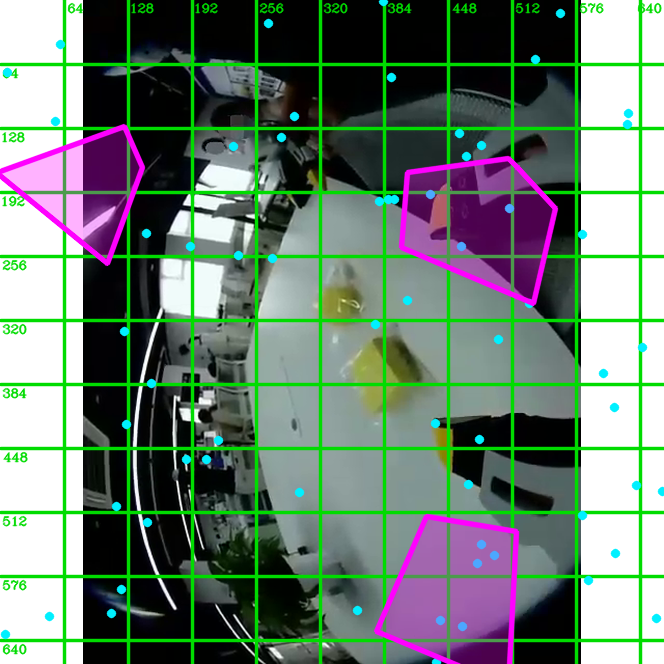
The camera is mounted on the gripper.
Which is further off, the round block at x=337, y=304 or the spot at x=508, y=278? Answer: the round block at x=337, y=304
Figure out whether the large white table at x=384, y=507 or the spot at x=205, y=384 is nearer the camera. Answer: the large white table at x=384, y=507
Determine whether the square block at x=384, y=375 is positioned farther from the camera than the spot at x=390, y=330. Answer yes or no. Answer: no
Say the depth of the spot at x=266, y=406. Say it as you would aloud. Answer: eighty-seven centimetres
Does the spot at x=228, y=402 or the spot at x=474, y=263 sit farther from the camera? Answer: the spot at x=228, y=402
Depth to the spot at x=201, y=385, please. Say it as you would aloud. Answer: three hundred thirty-two centimetres
